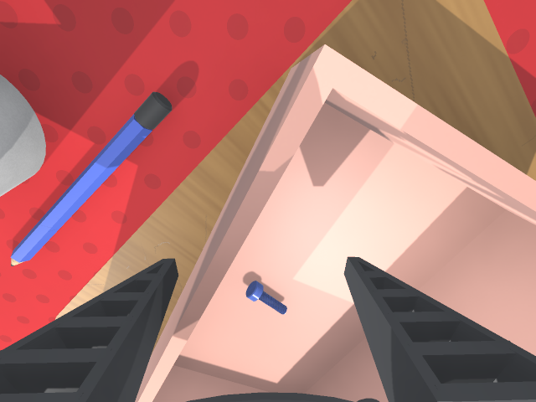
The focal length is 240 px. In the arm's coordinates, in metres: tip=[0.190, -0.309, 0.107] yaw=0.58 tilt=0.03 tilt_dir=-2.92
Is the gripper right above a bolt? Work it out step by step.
Bolt: at (258, 293)
Spot straight below the gripper: (263, 220)
Error right in the picture ~ -0.003 m
Error up in the picture ~ -0.046 m
Picture right, in the arm's axes = (cos(yaw), sin(yaw)) = (cos(0.58), sin(0.58)) = (0.836, 0.548)
Picture up, in the arm's axes = (-sin(yaw), cos(yaw)) = (-0.548, 0.836)
Move = error right * picture right + error up * picture up = -0.003 * (0.836, 0.548) + (-0.046) * (-0.548, 0.836) = (0.023, -0.040) m
Goal = tip + move = (0.190, -0.309) + (0.023, -0.040) = (0.213, -0.349) m
Distance to move = sqrt(0.023**2 + (-0.040)**2) = 0.046 m
Lined up (within 0.02 m)? 0.046 >= 0.02, so no
